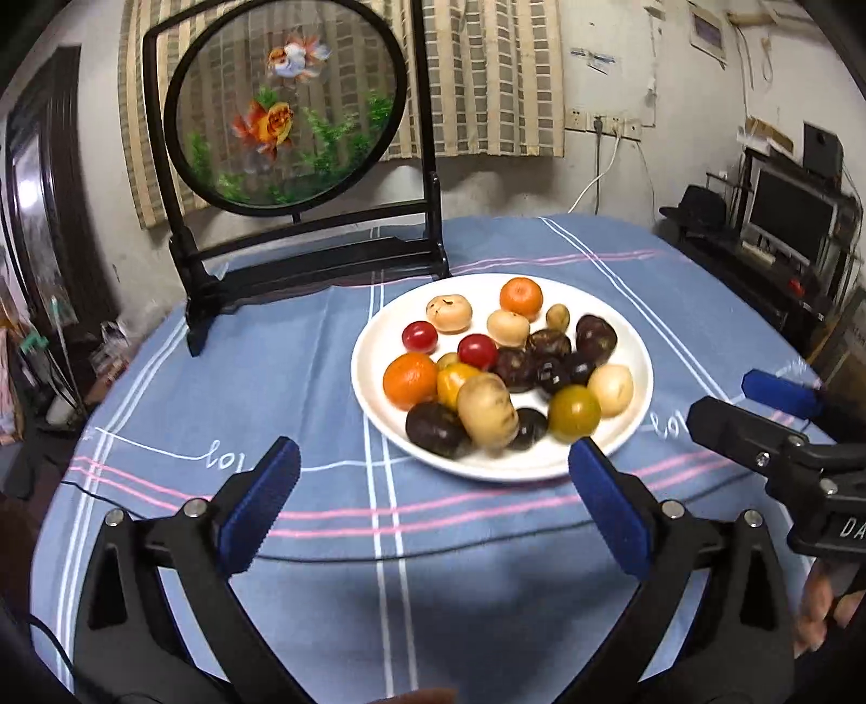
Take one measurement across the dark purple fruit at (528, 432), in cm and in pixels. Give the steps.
Actual size ~ 2.8 cm
Endpoints: (524, 450), (534, 409)
Size in the image = sqrt((534 - 524)**2 + (450 - 409)**2) = 42 px
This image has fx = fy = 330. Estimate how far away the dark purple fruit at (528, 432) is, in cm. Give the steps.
Distance from the camera = focal length * actual size / size in the image = 330 * 2.8 / 42 = 22.0 cm
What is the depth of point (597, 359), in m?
0.261
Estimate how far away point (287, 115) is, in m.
0.288
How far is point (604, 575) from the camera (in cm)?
14.3
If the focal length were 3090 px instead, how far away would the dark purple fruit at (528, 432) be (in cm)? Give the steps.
Distance from the camera = focal length * actual size / size in the image = 3090 * 2.8 / 42 = 206.0 cm
